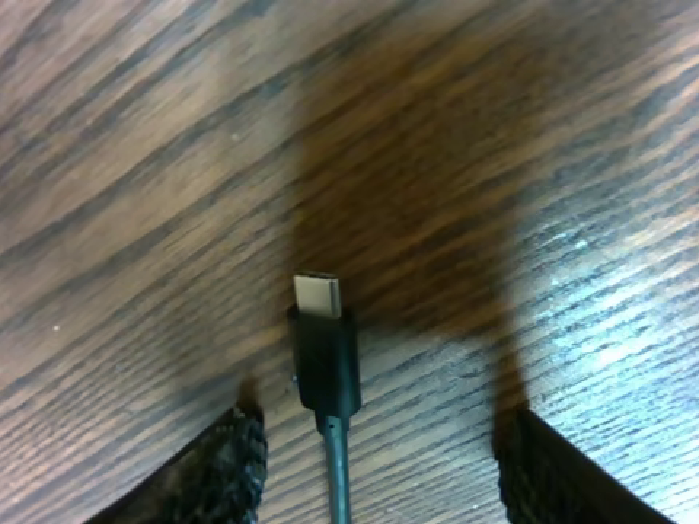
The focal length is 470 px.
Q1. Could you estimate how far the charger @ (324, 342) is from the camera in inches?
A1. 3.4 inches

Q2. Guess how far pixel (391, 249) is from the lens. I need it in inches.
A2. 3.2 inches

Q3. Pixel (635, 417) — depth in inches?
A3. 3.5 inches

